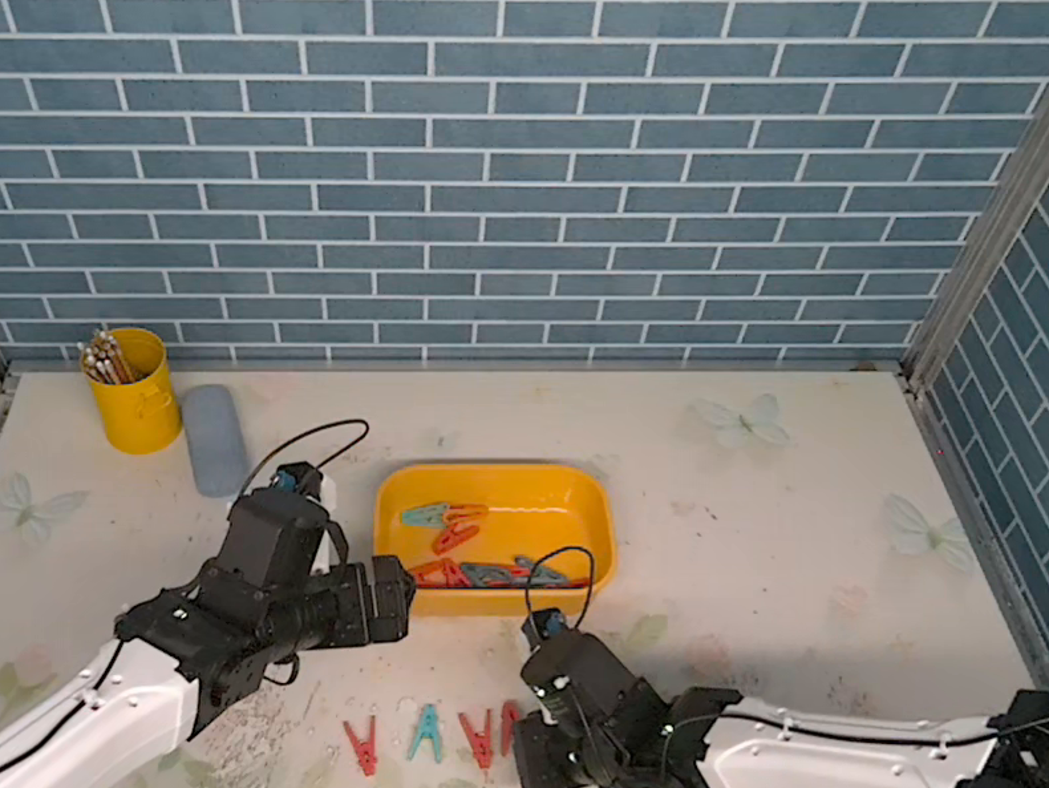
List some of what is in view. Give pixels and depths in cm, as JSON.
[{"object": "yellow pen cup", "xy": [141, 413], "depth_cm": 107.7}, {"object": "pens in cup", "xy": [101, 359], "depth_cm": 100.0}, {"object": "blue-grey fabric case", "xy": [218, 444], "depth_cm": 112.5}]
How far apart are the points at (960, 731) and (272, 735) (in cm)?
60.2
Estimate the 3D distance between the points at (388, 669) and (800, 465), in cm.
54.4
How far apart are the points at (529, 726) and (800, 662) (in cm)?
34.5
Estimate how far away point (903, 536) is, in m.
1.085
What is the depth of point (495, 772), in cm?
90.3
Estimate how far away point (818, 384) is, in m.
1.230
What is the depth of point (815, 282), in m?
1.173
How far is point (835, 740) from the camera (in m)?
0.562
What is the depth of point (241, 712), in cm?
93.8
